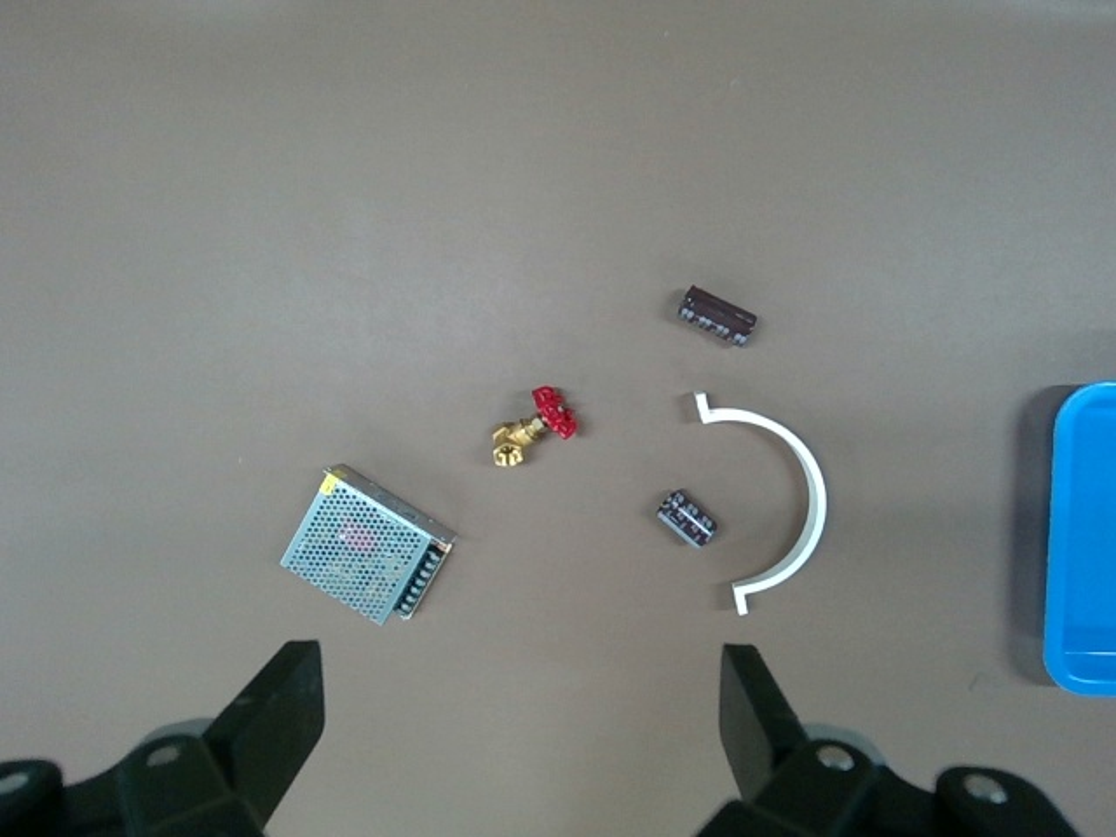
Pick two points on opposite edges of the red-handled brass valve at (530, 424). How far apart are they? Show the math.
Actual size ≈ 7.2 cm
Opposite edges: (493, 444), (566, 406)
Apparent size = √((566 - 493)² + (444 - 406)²) = 82 px
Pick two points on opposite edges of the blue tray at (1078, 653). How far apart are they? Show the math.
Actual size ≈ 25.5 cm
Opposite edges: (1080, 389), (1080, 693)
Apparent size = 693 - 389 = 304 px
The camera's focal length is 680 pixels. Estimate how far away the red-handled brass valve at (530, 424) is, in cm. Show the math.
Depth = focal length · actual size / apparent size = 680 · 7.2 / 82 = 59.7 cm
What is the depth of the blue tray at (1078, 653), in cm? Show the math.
Depth = focal length · actual size / apparent size = 680 · 25.5 / 304 = 57.0 cm
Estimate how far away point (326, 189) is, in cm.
60.7
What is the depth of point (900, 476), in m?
0.59
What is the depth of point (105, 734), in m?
0.69
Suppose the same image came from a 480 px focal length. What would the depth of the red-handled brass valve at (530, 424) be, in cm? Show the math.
Depth = focal length · actual size / apparent size = 480 · 7.2 / 82 = 42.1 cm
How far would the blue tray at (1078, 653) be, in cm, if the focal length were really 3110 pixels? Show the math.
Depth = focal length · actual size / apparent size = 3110 · 25.5 / 304 = 260.9 cm
